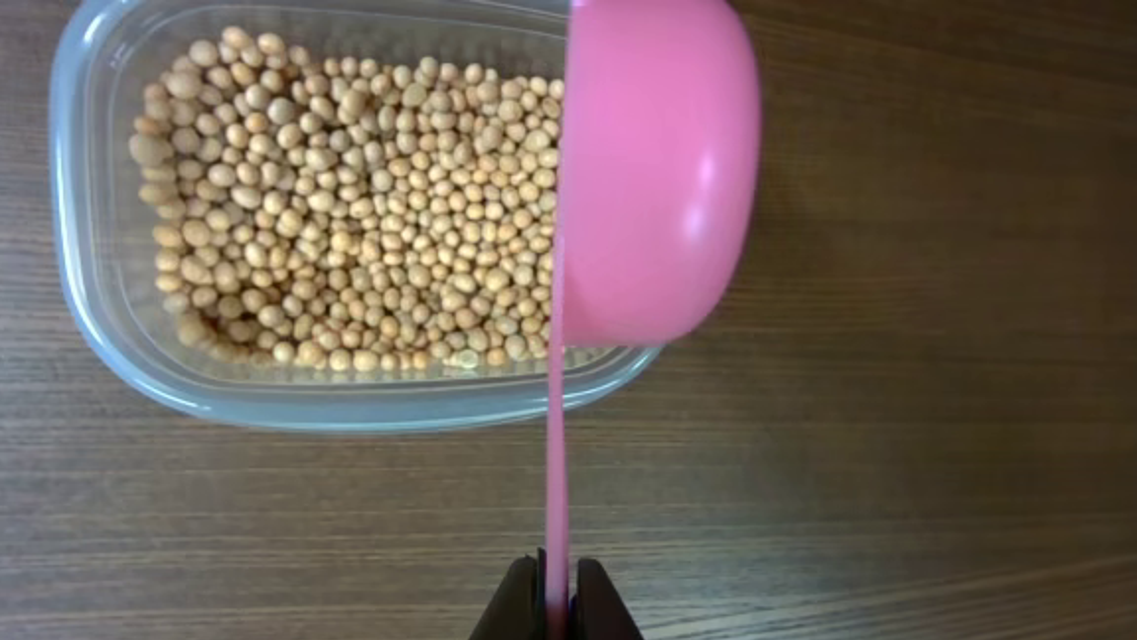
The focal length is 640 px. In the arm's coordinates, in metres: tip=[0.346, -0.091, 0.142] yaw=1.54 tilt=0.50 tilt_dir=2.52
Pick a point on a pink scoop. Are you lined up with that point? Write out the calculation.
Pink scoop: pixel (664, 107)
Spot straight below the gripper: (439, 440)
Offset right in the image ≈ 0.018 m
Offset up in the image ≈ 0.074 m
Image right, in the arm's axes = (cos(yaw), sin(yaw)) = (cos(1.54), sin(1.54)) = (0.031, 1.000)
Image up, in the arm's axes = (-sin(yaw), cos(yaw)) = (-1.000, 0.031)
Move = offset right * image right + offset up * image up = 0.018 * (0.031, 1.000) + 0.074 * (-1.000, 0.031) = (-0.073, 0.020) m
New position = tip + move = (0.346, -0.091) + (-0.073, 0.020) = (0.273, -0.071) m
Distance to move = sqrt((-0.073)^2 + 0.020^2) = 0.076 m
Lined up (within 0.02 m)? 0.076 >= 0.02, so no
